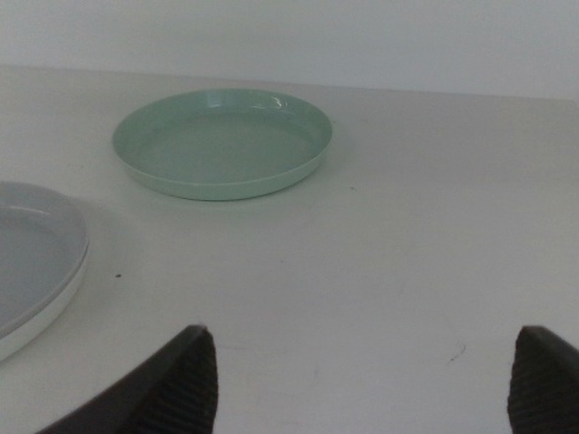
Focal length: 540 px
1. The gripper tips — how far from the mint green bowl at (222, 144)? Use m. Use a full sentence.
Distance from the claw tips to the mint green bowl at (222, 144) is estimated at 0.397 meters.
